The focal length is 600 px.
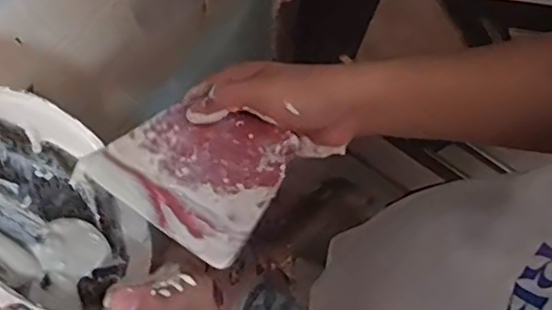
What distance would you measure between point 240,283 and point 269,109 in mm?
1470

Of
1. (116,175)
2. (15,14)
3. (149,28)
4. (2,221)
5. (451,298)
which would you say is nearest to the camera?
(2,221)

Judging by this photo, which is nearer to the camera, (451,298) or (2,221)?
(2,221)

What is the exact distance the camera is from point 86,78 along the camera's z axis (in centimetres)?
66.9

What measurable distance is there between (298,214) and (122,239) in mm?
1279

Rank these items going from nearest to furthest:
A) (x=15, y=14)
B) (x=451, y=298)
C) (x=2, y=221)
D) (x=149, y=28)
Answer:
(x=2, y=221) < (x=451, y=298) < (x=15, y=14) < (x=149, y=28)

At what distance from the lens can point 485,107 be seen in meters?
0.404

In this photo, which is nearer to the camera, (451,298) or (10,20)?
(451,298)

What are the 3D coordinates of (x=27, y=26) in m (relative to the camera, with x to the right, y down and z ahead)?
(-0.213, -0.111, 0.514)

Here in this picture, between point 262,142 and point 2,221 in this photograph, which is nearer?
point 2,221

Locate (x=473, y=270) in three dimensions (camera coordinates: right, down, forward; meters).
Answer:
(0.114, 0.067, 0.348)

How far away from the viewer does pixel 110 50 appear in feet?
2.230

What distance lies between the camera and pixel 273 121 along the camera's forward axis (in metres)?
0.408

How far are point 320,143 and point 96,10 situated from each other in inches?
11.90

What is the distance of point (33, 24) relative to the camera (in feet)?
1.709

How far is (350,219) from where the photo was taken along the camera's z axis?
140.2 centimetres

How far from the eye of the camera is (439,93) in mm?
410

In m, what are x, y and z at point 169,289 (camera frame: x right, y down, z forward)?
(-0.062, 0.078, 0.347)

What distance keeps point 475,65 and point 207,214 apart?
0.208 meters

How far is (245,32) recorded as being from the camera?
1413mm

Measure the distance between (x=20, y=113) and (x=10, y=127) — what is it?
12mm

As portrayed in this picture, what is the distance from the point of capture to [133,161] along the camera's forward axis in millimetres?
401

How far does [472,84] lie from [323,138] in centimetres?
10.8
